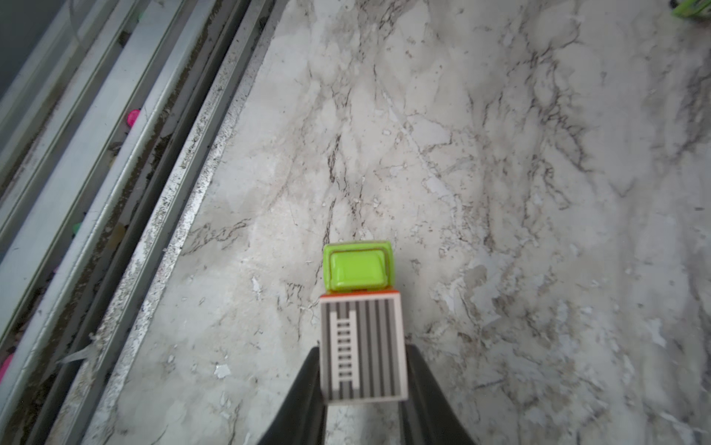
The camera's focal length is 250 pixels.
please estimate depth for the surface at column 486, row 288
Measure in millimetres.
Looks like 144 mm.
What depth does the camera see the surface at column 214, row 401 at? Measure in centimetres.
Close to 12.8 cm.
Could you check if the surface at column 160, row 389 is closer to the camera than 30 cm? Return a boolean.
True
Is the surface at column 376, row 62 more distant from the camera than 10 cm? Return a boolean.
True
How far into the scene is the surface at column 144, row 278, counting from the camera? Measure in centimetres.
Approximately 15.9 cm.
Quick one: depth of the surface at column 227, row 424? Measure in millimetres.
127 mm.
